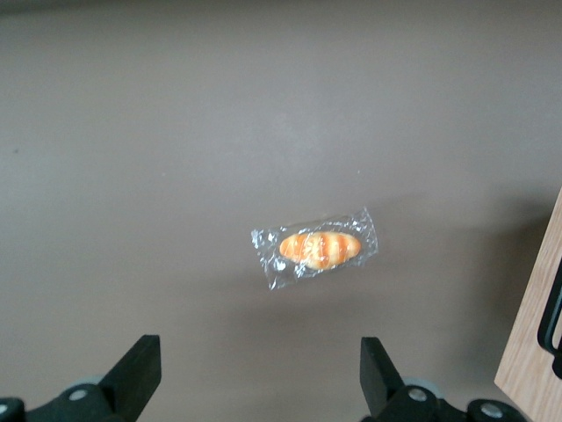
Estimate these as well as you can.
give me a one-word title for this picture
bread
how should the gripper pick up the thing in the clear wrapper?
gently, without squashing it
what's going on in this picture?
a small bread roll in clear plastic wrap sits on a plain grey surface, with two black gripper fingers at the bottom and part of a wooden object with a black handle on the right.
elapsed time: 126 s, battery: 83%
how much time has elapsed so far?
126 seconds have elapsed.
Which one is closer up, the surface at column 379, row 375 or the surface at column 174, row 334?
the surface at column 379, row 375
